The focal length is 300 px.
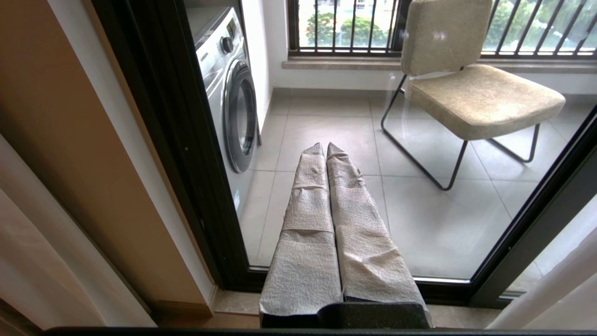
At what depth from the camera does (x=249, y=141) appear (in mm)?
1474

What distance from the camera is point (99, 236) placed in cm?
86.7

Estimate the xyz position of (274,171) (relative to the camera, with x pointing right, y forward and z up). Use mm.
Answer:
(-152, 1726, 49)

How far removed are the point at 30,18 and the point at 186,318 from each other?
1066 millimetres

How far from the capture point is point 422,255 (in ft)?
3.986

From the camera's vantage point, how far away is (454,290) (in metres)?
1.189

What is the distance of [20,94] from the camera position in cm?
55.1

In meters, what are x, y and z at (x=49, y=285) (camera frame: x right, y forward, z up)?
(-0.641, 0.773, -0.266)

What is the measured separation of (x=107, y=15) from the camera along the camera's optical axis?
530 millimetres

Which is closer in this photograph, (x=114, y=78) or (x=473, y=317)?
(x=114, y=78)

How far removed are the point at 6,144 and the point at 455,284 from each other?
1.389 metres

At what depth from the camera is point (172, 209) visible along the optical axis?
850mm

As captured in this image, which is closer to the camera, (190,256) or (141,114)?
(141,114)

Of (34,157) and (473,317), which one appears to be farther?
(473,317)

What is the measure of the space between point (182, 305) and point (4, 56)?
95.4 cm

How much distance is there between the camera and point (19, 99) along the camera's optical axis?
559mm

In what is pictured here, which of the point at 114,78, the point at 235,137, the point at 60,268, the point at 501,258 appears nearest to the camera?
the point at 114,78

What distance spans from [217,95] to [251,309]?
0.809 metres

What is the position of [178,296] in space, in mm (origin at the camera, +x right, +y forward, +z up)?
(-449, 1113, -424)

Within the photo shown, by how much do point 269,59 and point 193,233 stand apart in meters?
1.441

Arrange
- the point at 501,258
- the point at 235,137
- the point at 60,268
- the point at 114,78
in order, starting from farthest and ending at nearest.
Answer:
the point at 235,137 → the point at 501,258 → the point at 60,268 → the point at 114,78

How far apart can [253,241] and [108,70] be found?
3.364 ft

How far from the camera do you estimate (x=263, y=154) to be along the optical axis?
1824mm
